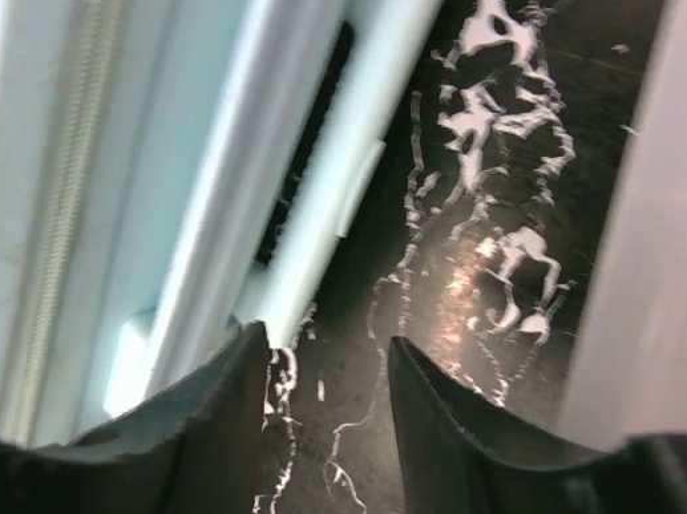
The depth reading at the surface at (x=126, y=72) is 132 millimetres.
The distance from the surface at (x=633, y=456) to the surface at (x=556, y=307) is 164 millimetres.
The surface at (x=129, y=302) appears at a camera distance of 178 millimetres.
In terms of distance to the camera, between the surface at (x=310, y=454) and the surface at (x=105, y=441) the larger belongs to the surface at (x=310, y=454).
